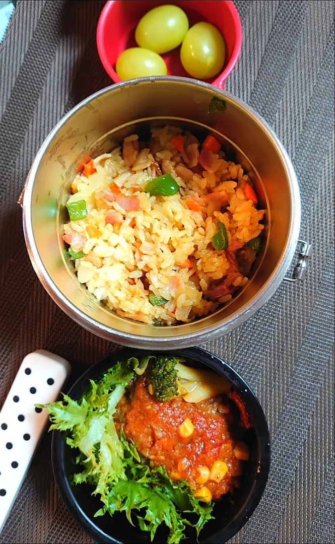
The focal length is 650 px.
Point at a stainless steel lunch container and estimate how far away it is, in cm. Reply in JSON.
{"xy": [101, 137], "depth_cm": 33.1}
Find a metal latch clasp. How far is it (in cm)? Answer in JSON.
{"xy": [300, 262], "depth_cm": 32.3}
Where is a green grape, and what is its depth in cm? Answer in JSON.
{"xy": [203, 51], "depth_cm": 35.7}
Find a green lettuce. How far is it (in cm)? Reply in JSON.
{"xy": [123, 458], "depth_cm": 35.0}
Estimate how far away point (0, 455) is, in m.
0.352
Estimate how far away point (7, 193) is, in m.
0.374
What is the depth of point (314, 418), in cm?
37.5
